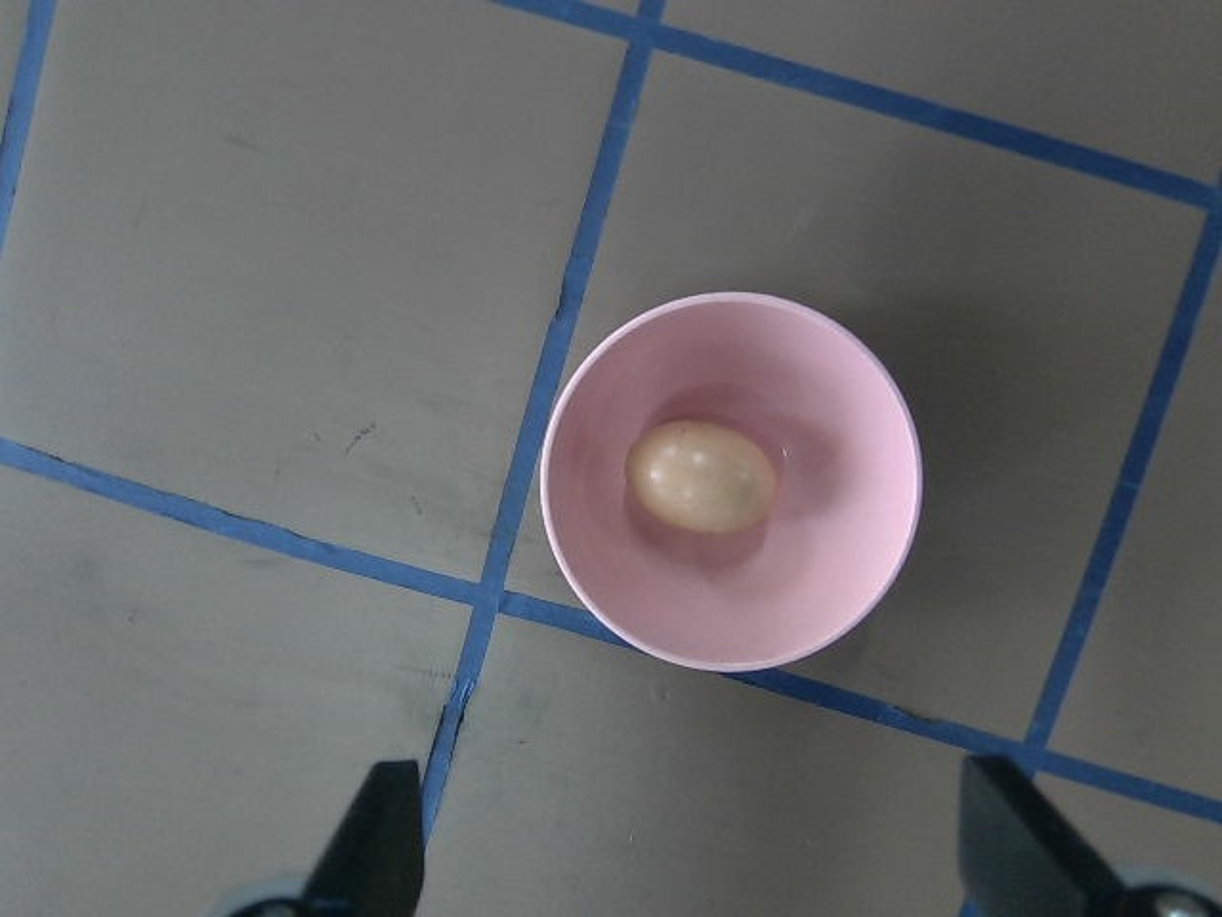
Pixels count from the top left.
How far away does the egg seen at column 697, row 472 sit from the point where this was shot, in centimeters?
33.3 cm

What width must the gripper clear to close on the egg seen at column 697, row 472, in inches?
2.3 in

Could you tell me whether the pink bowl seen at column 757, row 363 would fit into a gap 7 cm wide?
No

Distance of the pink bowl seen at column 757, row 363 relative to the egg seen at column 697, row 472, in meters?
0.048 m

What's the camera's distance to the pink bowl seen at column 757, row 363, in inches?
13.4 in

